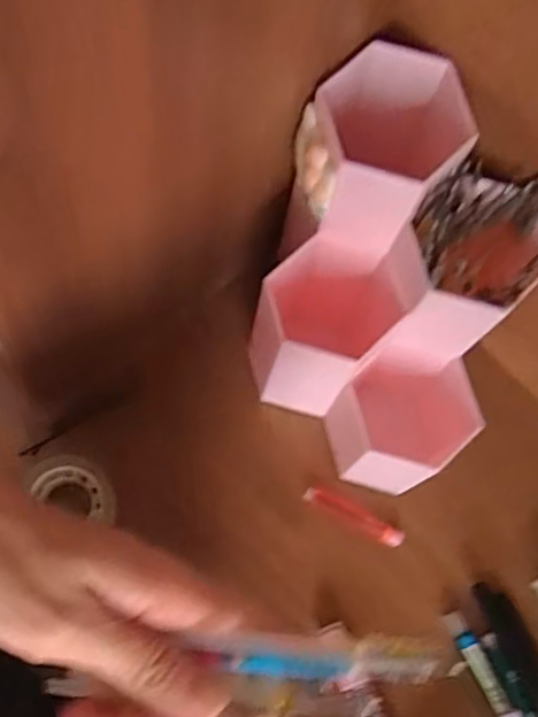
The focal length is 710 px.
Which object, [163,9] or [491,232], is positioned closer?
[163,9]

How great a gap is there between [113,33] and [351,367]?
0.16 metres

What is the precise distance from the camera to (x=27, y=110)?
181mm

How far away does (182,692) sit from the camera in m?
0.21

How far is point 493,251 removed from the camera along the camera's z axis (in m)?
0.32

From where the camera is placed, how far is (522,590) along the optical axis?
34.6 centimetres

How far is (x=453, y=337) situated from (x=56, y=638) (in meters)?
0.21

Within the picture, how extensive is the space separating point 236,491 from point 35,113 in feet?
0.70

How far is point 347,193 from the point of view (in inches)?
11.67

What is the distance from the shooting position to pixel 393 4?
0.995 ft

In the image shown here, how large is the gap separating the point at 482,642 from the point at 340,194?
8.44 inches

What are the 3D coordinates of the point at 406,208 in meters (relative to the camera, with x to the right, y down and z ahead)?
(0.051, -0.055, 0.295)

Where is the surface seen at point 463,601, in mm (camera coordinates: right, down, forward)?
(95, 119, 340)

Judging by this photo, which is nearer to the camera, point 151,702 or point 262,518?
point 151,702

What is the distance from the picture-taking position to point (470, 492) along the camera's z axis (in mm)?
358

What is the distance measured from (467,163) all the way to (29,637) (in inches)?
9.54

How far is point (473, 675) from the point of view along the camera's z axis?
324mm

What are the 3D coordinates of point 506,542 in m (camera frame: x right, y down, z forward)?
(0.117, 0.093, 0.354)

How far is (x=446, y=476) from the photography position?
1.172 ft

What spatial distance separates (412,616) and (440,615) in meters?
0.01

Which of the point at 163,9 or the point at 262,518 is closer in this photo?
the point at 163,9
